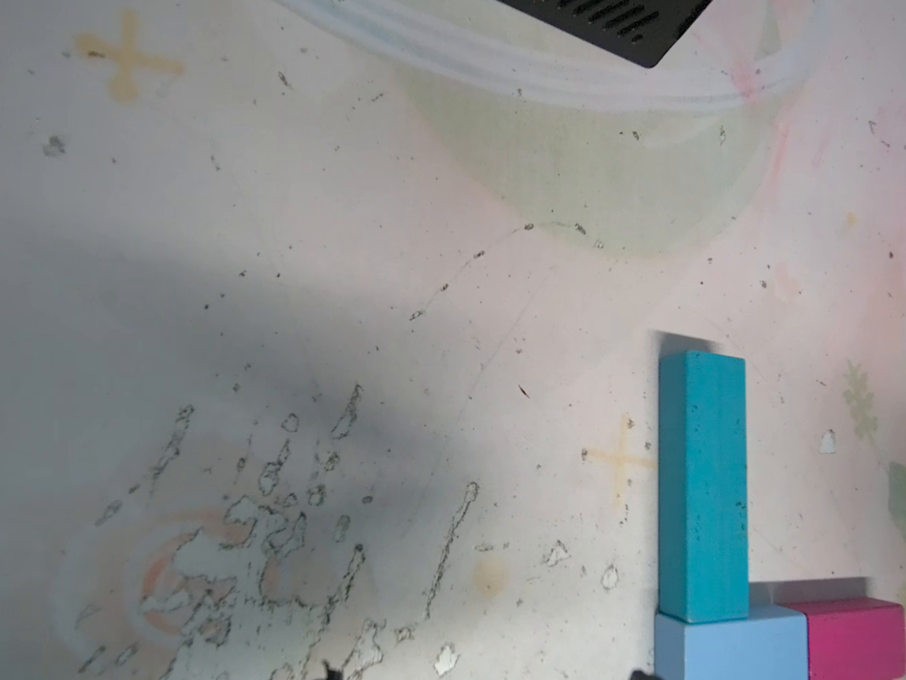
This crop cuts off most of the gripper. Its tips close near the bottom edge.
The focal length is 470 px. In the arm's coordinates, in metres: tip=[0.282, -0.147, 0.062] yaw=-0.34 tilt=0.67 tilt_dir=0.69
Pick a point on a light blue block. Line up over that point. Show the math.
Light blue block: pixel (730, 656)
Going straight down, the gripper lands at: (424, 602)
Error right in the picture ≈ 0.103 m
Error up in the picture ≈ -0.023 m
Picture right, in the arm's axes = (cos(yaw), sin(yaw)) = (cos(-0.34), sin(-0.34)) = (0.943, -0.333)
Picture up, in the arm's axes = (-sin(yaw), cos(yaw)) = (0.333, 0.943)
Move = error right × picture right + error up × picture up = 0.103 × (0.943, -0.333) + (-0.023) × (0.333, 0.943) = (0.089, -0.056) m
New position = tip + move = (0.282, -0.147) + (0.089, -0.056) = (0.371, -0.203) m
Distance to move = √(0.089² + (-0.056)²) = 0.105 m
Already lined up (within 0.02 m)? 0.105 ≥ 0.02, so no
